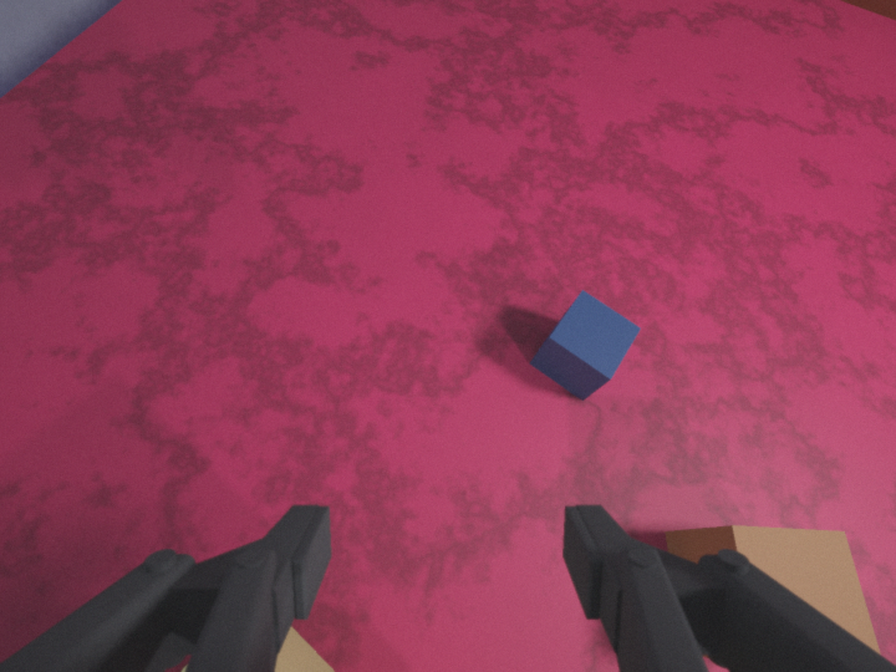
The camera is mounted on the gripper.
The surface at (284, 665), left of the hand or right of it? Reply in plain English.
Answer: Going by the photo, left.
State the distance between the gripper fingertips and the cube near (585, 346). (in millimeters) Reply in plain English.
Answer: The cube near (585, 346) is 138 millimeters away.
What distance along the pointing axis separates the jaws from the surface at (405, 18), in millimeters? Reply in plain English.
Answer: 297 millimeters.
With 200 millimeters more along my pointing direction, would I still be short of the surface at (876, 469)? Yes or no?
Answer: no
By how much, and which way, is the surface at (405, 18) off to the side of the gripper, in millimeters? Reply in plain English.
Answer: Best guess: 32 millimeters left.
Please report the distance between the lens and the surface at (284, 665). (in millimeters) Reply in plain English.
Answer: Around 145 millimeters.
